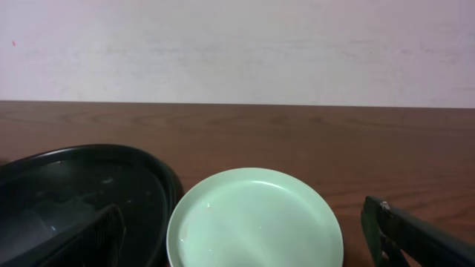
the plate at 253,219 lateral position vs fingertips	2.1 cm to the right.
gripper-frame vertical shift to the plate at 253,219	14.9 cm down.
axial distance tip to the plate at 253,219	15.3 cm.
